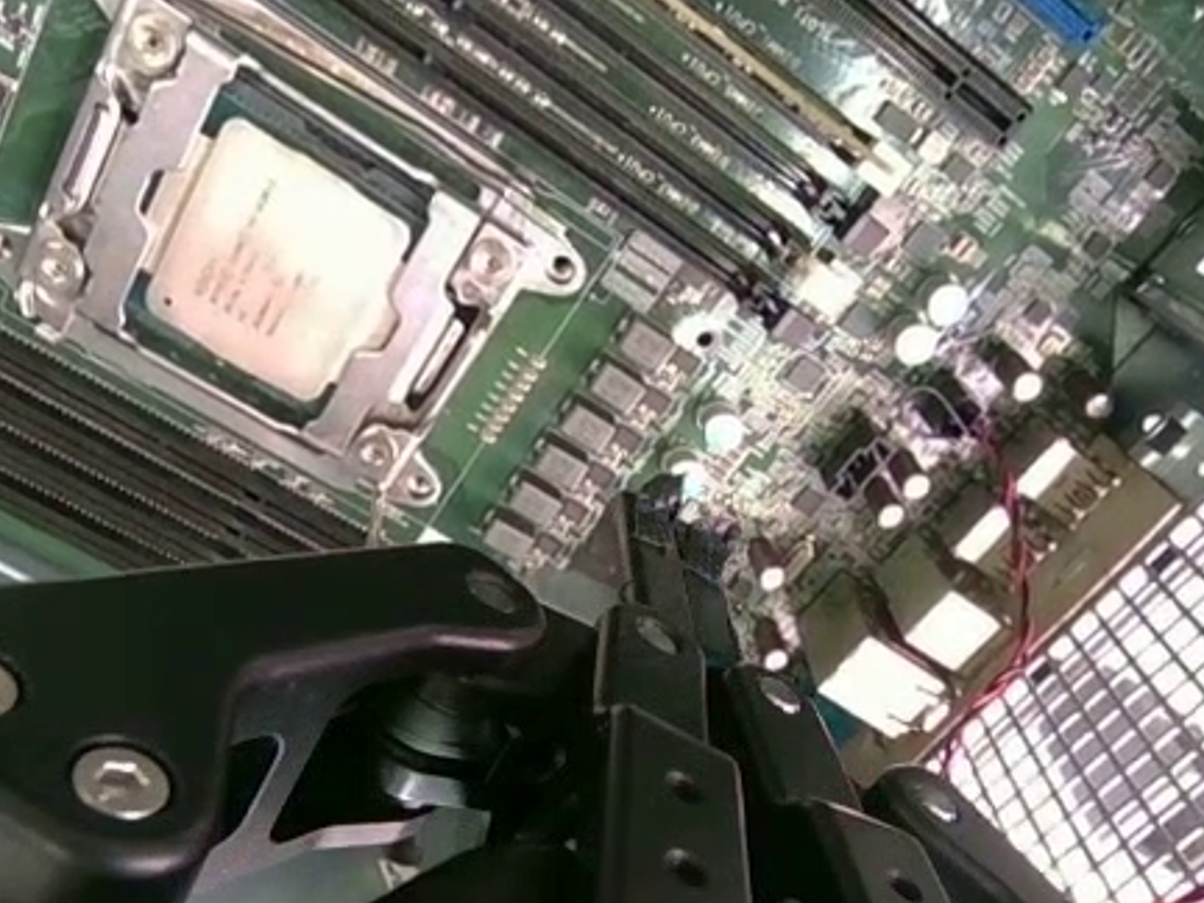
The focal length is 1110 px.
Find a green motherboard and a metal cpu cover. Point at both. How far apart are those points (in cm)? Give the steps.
Green motherboard: at (734, 165), depth ≈ 20.4 cm
Metal cpu cover: at (307, 305), depth ≈ 21.2 cm
Difference in the image plane ≈ 8.4 cm
Depth difference = 21.2 - 20.4 = 0.8 cm
Total distance = √(difference in the image plane² + depth difference²) = √(8.4² + 0.8²) = 8.4 cm
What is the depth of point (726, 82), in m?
0.20
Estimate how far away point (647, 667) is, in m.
0.12
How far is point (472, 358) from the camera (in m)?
0.22
